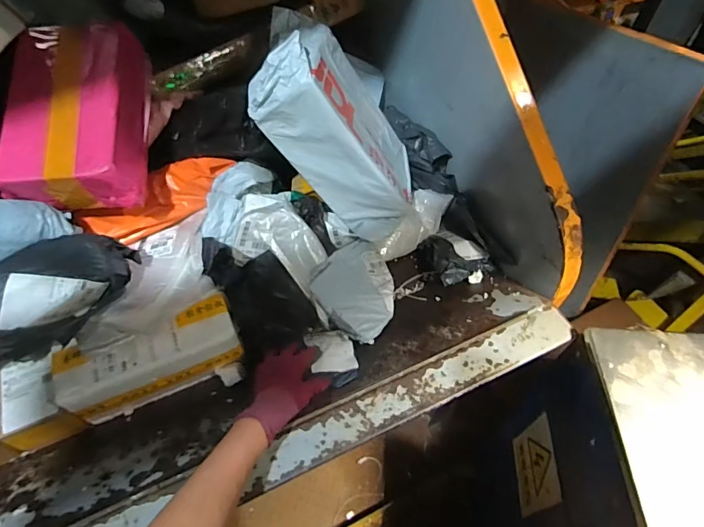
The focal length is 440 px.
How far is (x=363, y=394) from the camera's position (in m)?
0.631

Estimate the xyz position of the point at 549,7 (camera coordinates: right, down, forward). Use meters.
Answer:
(0.568, -0.735, 1.256)

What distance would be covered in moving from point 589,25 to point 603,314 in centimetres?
104.9

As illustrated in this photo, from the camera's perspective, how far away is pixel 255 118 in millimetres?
668

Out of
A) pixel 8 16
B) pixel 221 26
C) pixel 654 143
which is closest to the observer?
pixel 8 16

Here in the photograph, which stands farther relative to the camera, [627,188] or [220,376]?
[627,188]

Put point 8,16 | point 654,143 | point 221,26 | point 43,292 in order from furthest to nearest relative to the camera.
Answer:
point 654,143 → point 221,26 → point 8,16 → point 43,292

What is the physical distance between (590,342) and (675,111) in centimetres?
83.9

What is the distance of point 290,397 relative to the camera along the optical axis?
58.2 cm

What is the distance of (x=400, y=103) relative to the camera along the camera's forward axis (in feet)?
3.126

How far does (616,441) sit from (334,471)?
0.930 meters

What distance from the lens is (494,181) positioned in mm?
802

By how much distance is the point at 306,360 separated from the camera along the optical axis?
0.652 m

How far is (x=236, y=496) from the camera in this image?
47.9cm

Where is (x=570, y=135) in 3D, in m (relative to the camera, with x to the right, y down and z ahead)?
(0.694, -0.406, 1.388)

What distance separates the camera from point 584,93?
1.301m

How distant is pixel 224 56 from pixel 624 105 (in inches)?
42.45

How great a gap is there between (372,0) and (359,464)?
1229 millimetres

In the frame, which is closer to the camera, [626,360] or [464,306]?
[626,360]

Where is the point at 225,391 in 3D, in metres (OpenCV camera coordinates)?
(-0.200, 0.202, 0.692)

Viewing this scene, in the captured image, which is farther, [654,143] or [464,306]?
[654,143]

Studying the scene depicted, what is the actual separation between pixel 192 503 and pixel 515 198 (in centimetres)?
65.9

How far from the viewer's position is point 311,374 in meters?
0.650
